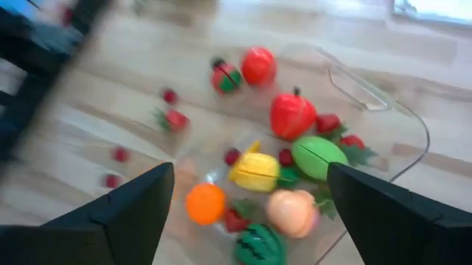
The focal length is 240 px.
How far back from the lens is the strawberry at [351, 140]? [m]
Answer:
0.294 m
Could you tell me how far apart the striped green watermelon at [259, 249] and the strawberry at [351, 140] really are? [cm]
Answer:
16.8 cm
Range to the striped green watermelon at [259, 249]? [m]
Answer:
0.248 m
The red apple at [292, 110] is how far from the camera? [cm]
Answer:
29.6 cm
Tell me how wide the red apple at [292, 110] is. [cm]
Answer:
5.7 cm
